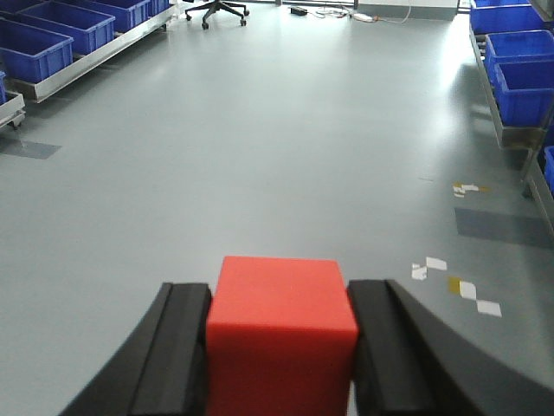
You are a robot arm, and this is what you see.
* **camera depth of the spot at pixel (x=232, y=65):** 9.25 m
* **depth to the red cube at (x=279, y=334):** 0.09 m
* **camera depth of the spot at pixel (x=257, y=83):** 8.54 m
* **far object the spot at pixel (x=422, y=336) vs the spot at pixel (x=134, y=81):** the spot at pixel (x=134, y=81)
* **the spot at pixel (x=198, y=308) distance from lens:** 0.10 m
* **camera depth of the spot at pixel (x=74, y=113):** 7.52 m
